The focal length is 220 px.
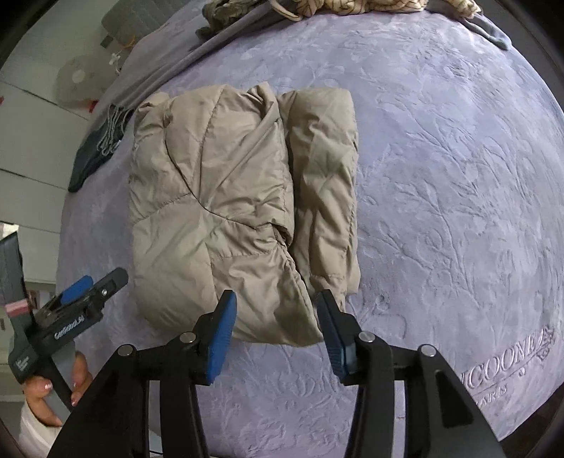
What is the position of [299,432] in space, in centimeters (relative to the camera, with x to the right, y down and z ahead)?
(2.2, 22.7, 16.9)

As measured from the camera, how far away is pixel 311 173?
177mm

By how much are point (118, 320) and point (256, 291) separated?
14.05 inches

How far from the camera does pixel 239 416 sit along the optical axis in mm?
191

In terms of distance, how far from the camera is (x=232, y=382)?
20.8cm

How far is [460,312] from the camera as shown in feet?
0.466

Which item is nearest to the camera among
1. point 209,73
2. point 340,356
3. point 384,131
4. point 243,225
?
point 340,356

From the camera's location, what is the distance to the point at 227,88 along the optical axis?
0.633 ft

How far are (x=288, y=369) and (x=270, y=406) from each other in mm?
55

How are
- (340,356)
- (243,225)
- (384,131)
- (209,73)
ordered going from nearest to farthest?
(340,356) < (243,225) < (384,131) < (209,73)

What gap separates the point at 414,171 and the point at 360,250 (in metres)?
0.106

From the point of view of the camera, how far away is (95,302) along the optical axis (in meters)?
0.139

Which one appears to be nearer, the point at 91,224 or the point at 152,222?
the point at 152,222

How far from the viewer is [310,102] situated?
0.608 ft

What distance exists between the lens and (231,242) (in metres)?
0.166

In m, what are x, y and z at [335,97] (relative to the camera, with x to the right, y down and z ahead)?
(0.053, -0.129, 0.185)

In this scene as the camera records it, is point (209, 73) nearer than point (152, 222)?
No

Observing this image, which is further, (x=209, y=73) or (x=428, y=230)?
(x=209, y=73)

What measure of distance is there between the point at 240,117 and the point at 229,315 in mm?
170

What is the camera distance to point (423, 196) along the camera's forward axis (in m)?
0.188

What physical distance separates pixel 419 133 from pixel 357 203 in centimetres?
12.5

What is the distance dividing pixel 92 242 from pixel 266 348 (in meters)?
0.525

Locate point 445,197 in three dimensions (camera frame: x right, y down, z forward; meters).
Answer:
(0.165, -0.034, 0.178)
